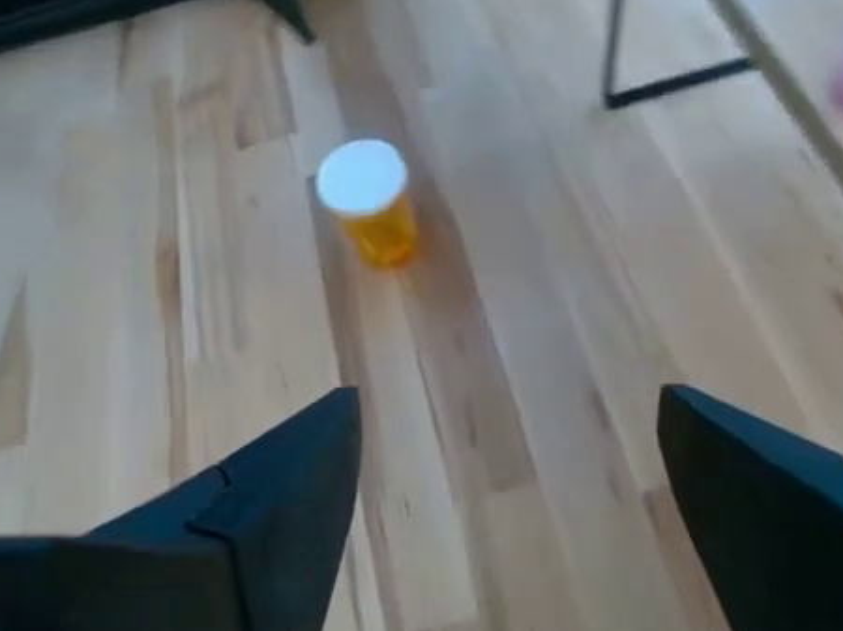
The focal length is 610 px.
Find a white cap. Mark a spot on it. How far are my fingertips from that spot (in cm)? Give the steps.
Where the fingertips would meet: at (520, 410), depth ≈ 10.9 cm
White cap: at (364, 171), depth ≈ 31.3 cm
Ahead = object depth - fingertip depth = 31.3 - 10.9 = 20.4 cm
Right of the fingertips ≈ -6.0 cm
Down from the fingertips ≈ -8.8 cm
Straight-line distance = √(ahead² + right² + down²) = √(20.4² + (-6.0)² + (-8.8)²) = 23.0 cm
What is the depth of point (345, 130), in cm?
40.9
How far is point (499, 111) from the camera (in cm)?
40.0
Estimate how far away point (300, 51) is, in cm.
44.8
